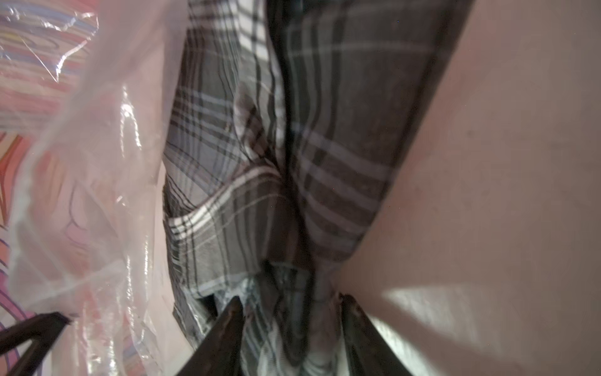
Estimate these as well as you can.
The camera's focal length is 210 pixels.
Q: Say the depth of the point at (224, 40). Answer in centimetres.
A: Close to 10.4 cm.
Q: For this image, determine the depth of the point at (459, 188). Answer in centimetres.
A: Maybe 7.0 cm.
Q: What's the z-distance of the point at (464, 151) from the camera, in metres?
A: The depth is 0.067 m.
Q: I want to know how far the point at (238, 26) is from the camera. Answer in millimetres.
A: It's 91 mm away.
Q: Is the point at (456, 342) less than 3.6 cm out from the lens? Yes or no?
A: no
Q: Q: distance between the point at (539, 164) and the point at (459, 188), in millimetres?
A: My estimate is 18 mm.
